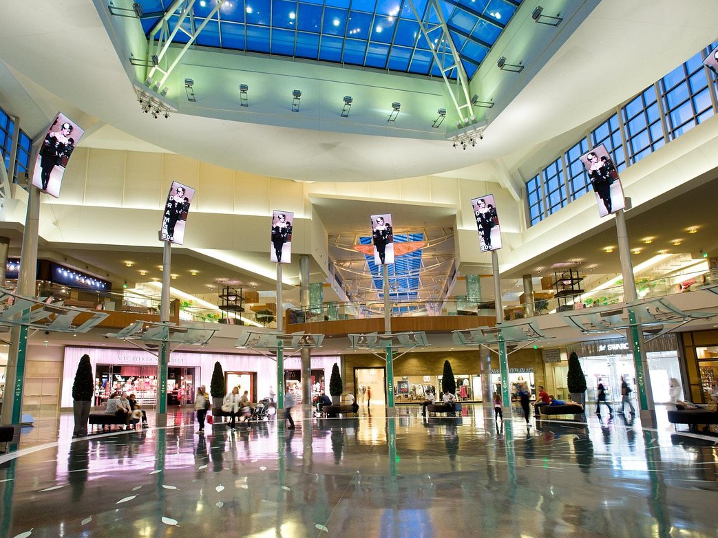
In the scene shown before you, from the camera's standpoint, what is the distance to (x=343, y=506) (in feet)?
18.7

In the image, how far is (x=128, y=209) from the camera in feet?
85.6

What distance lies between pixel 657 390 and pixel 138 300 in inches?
1109

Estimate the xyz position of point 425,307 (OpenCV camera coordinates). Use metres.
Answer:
(3.65, 2.11, 27.19)

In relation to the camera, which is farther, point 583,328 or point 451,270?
point 451,270

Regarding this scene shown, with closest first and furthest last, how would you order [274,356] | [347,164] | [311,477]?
1. [311,477]
2. [347,164]
3. [274,356]

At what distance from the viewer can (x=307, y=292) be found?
99.2 ft

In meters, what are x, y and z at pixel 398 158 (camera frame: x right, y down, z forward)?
(1.98, -5.48, 24.31)

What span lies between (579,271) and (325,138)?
20121 mm

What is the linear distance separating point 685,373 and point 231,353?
26549 millimetres

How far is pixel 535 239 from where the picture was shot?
29.7m

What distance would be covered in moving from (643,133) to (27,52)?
82.6 ft

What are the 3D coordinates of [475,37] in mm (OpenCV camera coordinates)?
(4940, -9844, 20854)

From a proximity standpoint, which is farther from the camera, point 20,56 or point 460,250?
point 460,250

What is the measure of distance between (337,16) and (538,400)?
59.6ft

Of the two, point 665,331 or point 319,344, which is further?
point 319,344

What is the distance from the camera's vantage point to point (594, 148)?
1894 centimetres

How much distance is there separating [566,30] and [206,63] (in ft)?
46.3

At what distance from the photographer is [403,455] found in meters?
9.85

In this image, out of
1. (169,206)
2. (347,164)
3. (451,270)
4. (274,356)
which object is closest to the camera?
(169,206)

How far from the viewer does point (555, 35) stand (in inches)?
632

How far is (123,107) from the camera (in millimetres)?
18862

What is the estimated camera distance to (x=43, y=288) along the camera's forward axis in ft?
69.0
